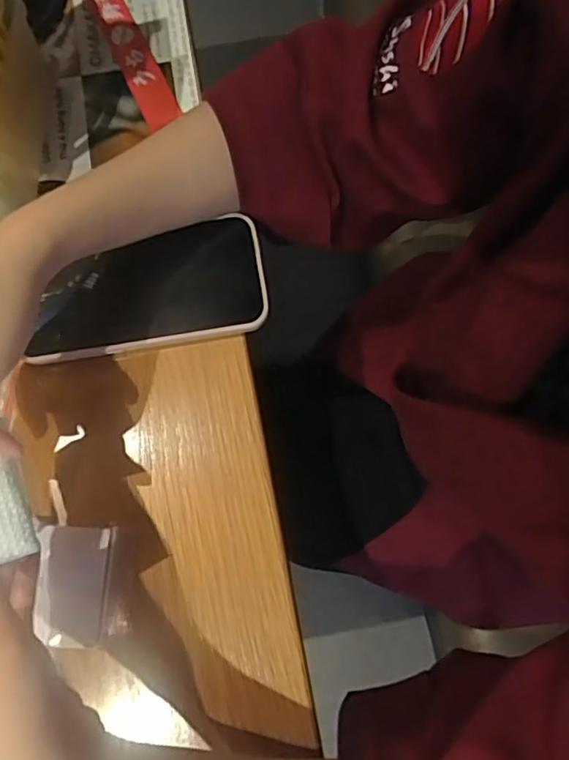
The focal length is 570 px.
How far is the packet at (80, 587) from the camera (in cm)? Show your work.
Opposite edges: (77, 526), (70, 649)
Real span parallel to the image plane ≈ 7.3 cm
Span in the image = √((77 − 70)² + (649 − 526)²) = 123 px
Distance = focal length × real span / span in the image = 570 × 7.3 / 123 = 33.8 cm
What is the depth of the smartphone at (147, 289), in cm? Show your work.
Opposite edges: (41, 305), (264, 270)
Real span parallel to the image plane ≈ 15.0 cm
Span in the image = √((264 − 41)² + (305 − 270)²) = 226 px
Distance = focal length × real span / span in the image = 570 × 15.0 / 226 = 37.8 cm
